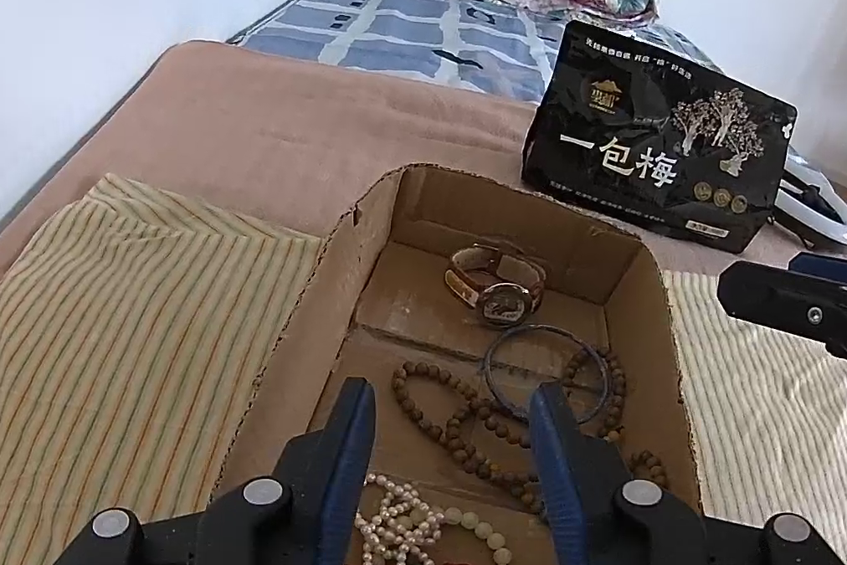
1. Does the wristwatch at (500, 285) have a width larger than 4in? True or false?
False.
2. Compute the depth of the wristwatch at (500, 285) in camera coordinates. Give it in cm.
Looks like 31.1cm.
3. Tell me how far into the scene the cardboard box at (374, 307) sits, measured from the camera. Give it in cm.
It's 30.0cm away.
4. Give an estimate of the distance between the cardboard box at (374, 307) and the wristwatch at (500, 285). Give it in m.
Just about 0.076m.
